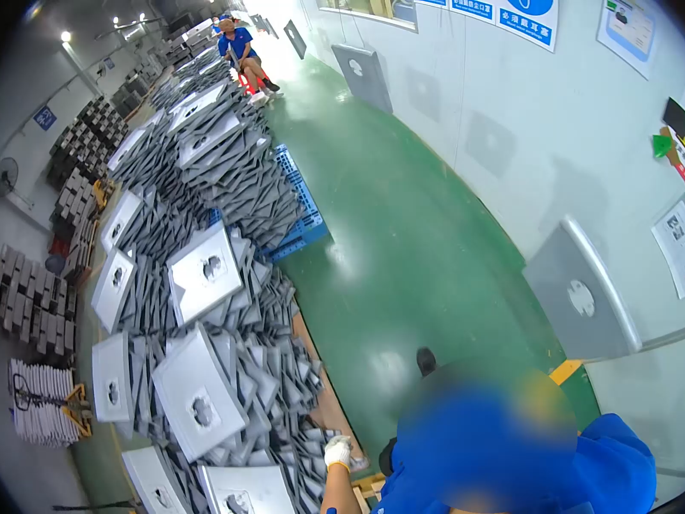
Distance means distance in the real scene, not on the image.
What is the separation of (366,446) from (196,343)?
953mm

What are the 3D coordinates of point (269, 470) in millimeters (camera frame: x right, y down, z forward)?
(-220, 621, 565)

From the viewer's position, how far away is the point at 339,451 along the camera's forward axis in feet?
1.81

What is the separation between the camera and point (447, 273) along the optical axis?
57.52 inches

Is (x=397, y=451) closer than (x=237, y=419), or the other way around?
(x=237, y=419)

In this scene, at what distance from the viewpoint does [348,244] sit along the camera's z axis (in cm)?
166.0

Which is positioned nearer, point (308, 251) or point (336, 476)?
point (336, 476)

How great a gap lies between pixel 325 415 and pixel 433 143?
1.87 m

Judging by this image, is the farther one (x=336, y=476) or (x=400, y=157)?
(x=400, y=157)

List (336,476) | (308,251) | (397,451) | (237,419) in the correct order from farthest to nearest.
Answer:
(308,251) > (397,451) > (237,419) > (336,476)

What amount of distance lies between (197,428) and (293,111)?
8.432 ft

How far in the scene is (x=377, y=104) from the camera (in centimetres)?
103.9

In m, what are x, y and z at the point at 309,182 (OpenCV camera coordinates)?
(-0.250, -0.566, 1.947)

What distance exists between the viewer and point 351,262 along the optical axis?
162.6 cm

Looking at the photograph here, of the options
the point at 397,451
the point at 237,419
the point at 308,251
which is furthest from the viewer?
the point at 308,251

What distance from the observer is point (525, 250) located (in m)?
1.21

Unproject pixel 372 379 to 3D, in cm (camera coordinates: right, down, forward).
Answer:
(15.2, 61.8, 122.7)

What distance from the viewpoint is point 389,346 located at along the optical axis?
132.8 cm

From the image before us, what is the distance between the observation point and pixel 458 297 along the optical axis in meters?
1.38

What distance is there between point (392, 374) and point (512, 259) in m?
0.97

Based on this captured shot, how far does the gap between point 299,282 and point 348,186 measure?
744mm

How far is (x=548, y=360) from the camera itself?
1033 millimetres

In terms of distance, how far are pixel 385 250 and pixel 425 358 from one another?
0.68 meters
